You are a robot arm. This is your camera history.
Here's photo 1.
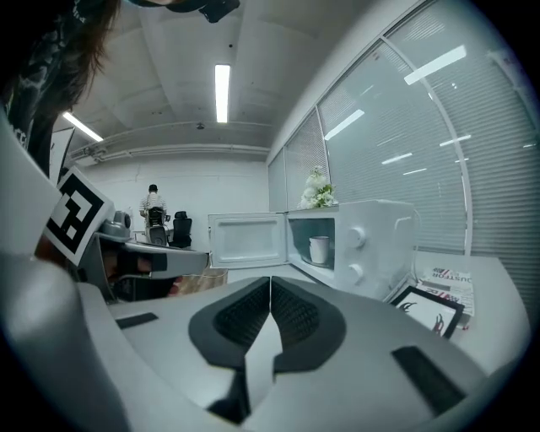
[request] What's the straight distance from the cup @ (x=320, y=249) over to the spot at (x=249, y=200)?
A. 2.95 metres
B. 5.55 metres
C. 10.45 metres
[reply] A. 2.95 metres
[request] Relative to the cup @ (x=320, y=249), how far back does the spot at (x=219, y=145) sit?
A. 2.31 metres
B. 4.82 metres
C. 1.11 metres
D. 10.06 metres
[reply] A. 2.31 metres
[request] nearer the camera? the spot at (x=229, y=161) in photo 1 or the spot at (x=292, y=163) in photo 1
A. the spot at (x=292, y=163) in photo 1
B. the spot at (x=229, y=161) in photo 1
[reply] A. the spot at (x=292, y=163) in photo 1
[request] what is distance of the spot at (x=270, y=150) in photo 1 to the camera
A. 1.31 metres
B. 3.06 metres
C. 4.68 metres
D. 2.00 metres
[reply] B. 3.06 metres
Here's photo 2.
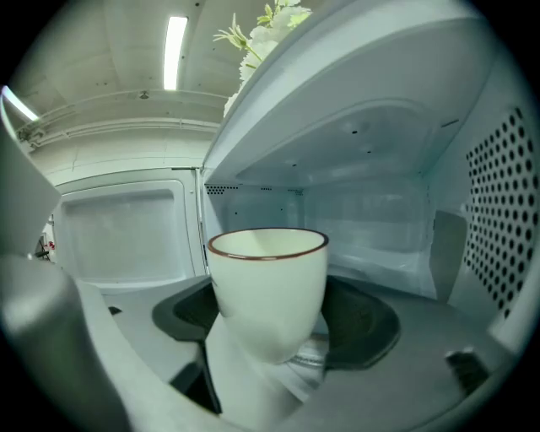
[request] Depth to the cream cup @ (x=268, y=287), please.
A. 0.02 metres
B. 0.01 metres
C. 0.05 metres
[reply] C. 0.05 metres
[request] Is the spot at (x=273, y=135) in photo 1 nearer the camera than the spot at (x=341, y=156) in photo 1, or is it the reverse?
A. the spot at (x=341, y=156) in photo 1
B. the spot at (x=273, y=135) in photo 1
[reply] A. the spot at (x=341, y=156) in photo 1
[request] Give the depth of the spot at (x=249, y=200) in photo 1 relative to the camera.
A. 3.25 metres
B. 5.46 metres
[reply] A. 3.25 metres
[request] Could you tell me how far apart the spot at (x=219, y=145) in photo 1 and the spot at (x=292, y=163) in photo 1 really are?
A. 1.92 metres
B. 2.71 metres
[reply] A. 1.92 metres
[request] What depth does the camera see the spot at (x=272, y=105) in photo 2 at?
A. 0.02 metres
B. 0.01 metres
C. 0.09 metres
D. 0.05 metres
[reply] D. 0.05 metres
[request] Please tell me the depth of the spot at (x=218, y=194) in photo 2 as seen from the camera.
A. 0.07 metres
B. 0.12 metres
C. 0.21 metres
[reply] C. 0.21 metres
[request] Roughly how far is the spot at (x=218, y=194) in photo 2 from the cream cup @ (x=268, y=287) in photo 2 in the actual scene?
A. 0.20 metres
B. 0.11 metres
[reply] A. 0.20 metres
